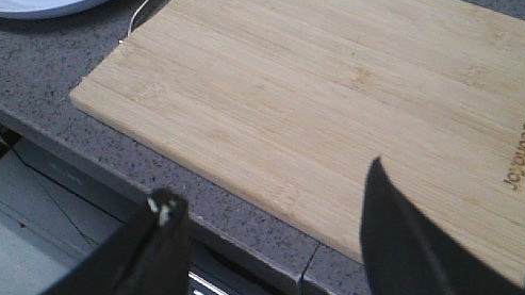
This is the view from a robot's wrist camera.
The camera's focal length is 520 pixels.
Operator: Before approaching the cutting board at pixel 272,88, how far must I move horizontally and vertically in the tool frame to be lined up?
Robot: To line the gripper up with the cutting board at pixel 272,88 in its own frame, it should move 0.3 centimeters to the right and 7.3 centimeters down.
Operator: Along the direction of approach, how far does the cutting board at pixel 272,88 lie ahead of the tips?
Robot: The along-axis distance from the fingertips to the cutting board at pixel 272,88 works out to 26.6 centimeters.
